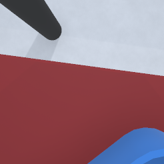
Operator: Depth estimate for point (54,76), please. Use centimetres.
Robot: 16.9 cm
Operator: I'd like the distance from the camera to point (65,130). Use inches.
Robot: 6.7 in
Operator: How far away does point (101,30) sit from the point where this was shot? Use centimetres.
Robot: 106.3 cm
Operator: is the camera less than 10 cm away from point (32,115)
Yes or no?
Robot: No
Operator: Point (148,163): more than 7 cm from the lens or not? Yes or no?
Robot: Yes
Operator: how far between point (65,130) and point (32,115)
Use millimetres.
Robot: 27 mm
